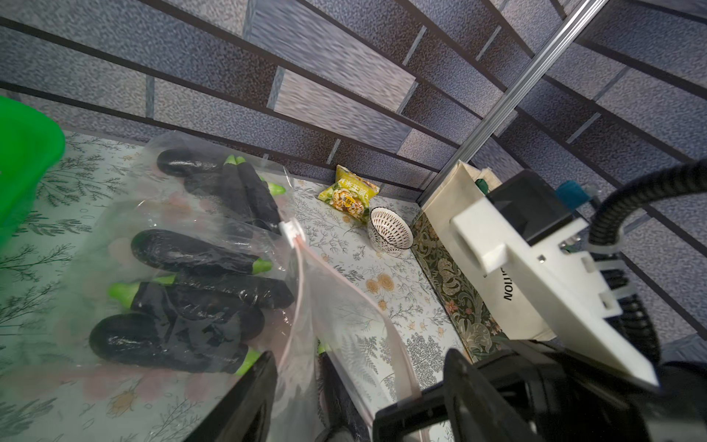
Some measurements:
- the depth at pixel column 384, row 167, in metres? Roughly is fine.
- Roughly 0.73 m from the viewpoint.
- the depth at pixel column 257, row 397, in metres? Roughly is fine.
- Roughly 0.08 m from the viewpoint.
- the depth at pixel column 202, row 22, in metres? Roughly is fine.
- Roughly 0.37 m from the viewpoint.
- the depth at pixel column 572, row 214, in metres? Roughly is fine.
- Roughly 0.10 m from the viewpoint.
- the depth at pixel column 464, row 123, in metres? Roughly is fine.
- Roughly 0.72 m from the viewpoint.
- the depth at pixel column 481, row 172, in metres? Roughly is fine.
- Roughly 0.56 m from the viewpoint.
